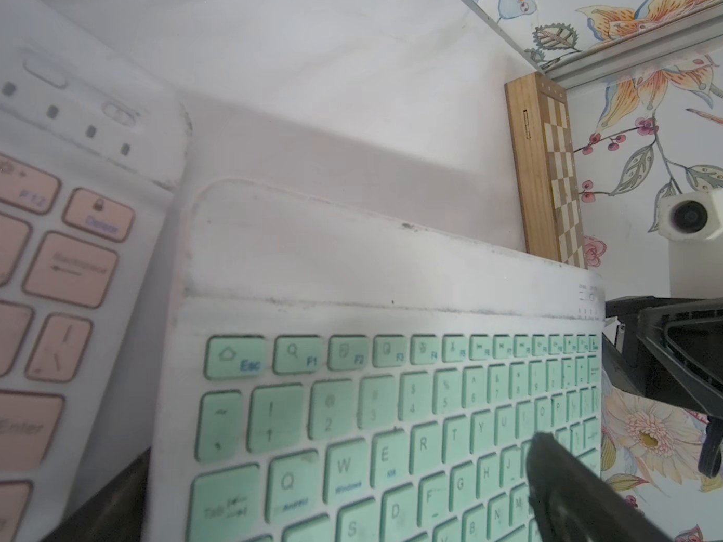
The in-plane displacement between the gripper axis and the mint green keypad at pixel (346,345) amounts to 0.3 centimeters to the left and 2.6 centimeters up.
Only counting the approach direction, the mint green keypad at pixel (346,345) is forward of the fingertip plane by 1.1 centimeters.
